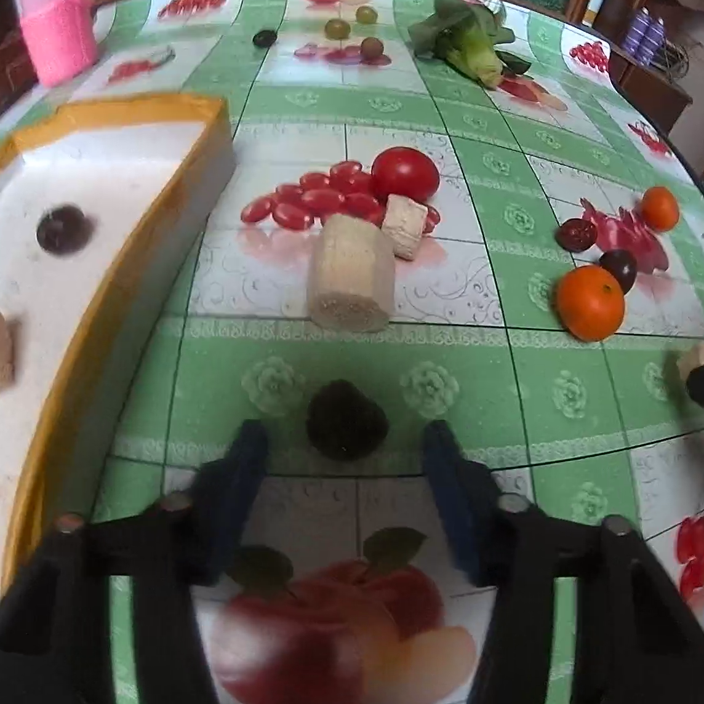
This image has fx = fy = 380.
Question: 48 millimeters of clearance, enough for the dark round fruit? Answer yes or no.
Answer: Yes.

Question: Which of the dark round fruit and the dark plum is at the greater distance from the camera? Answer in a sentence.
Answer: The dark plum is the farther one.

